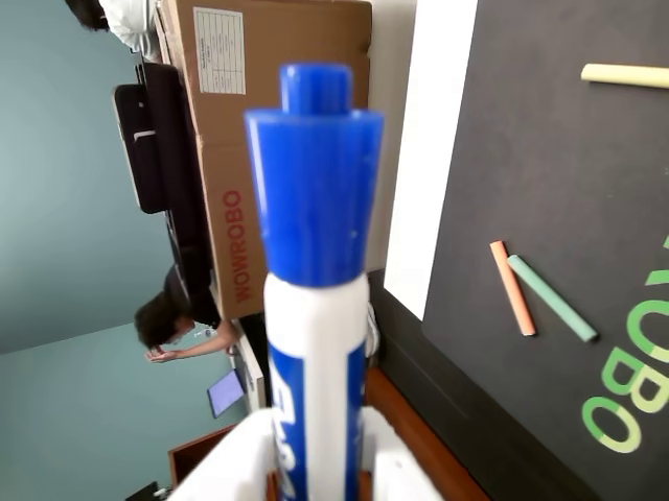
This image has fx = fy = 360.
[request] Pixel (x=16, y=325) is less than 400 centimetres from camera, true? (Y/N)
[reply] Y
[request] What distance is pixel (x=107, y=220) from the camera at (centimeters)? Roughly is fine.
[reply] 242
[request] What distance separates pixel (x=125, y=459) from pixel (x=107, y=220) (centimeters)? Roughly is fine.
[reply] 147
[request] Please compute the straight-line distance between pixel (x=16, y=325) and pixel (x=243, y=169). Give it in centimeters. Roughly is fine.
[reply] 289
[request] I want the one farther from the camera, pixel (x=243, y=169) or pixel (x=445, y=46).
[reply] pixel (x=243, y=169)
